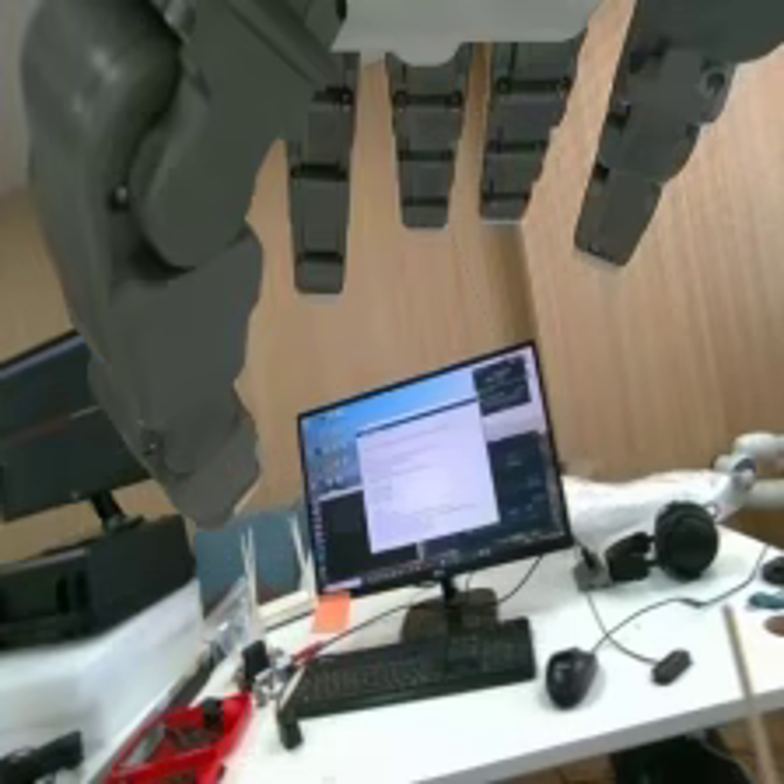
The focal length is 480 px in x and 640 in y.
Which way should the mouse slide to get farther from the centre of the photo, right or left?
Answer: right
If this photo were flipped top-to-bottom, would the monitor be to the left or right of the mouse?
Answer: left
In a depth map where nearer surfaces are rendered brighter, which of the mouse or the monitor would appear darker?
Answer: the monitor
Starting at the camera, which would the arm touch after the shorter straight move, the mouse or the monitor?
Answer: the mouse
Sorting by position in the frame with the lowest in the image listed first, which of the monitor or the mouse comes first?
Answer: the mouse
